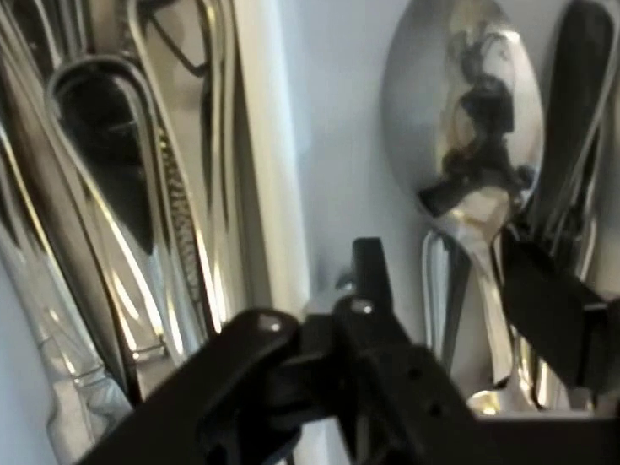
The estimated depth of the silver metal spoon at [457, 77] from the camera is 15 cm.
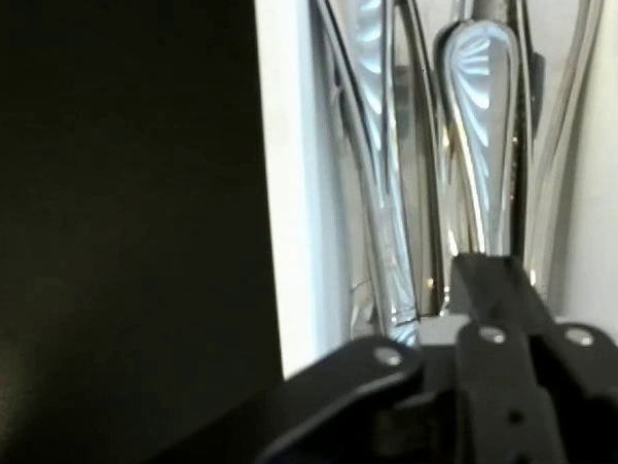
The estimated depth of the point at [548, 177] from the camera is 21 cm.
